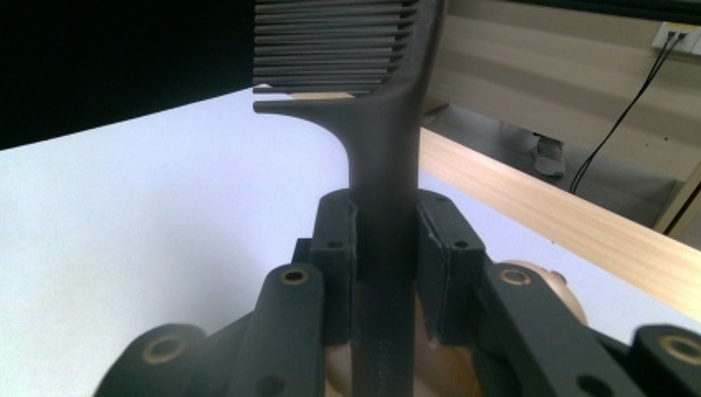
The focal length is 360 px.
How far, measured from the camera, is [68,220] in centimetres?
26.1

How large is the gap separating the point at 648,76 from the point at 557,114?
274 millimetres

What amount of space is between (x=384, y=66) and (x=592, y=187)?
167.2 cm

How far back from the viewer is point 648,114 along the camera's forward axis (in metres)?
1.058

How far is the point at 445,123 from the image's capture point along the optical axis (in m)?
1.994

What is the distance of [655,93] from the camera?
1.028 metres

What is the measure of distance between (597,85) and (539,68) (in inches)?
7.55

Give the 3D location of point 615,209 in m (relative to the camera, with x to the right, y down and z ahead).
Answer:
(0.991, 0.043, 1.329)

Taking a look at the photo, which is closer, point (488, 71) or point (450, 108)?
point (488, 71)

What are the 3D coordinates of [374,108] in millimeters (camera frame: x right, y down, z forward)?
(6, -21, 84)

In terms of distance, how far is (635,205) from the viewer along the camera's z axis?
1343 millimetres

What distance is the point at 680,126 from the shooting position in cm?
101.4

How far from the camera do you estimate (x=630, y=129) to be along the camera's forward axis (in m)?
1.105

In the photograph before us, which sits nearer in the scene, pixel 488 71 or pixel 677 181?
pixel 677 181

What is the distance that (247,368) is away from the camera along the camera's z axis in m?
0.048

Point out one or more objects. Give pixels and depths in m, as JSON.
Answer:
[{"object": "black plastic wide-toothed comb", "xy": [372, 106], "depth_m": 0.084}]

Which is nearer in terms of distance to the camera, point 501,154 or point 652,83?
point 652,83

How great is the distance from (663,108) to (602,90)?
6.53 inches
